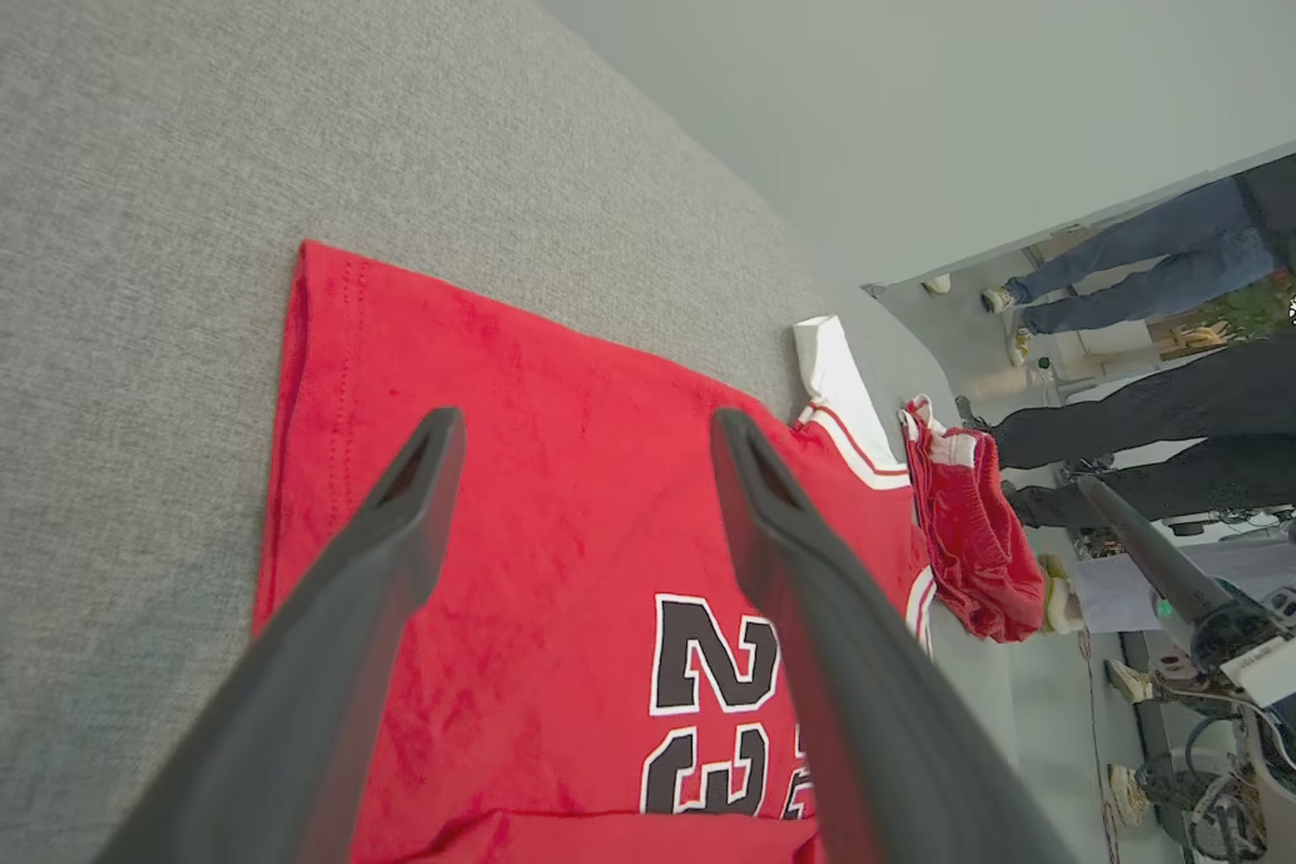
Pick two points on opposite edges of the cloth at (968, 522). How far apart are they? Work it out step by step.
Physical size ≈ 19.5 cm
Endpoints: (921, 395), (1012, 641)
Size in pixels = √((1012 − 921)² + (641 − 395)²) = 262 px
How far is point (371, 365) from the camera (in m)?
0.17
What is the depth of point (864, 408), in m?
0.38
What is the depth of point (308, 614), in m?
0.07
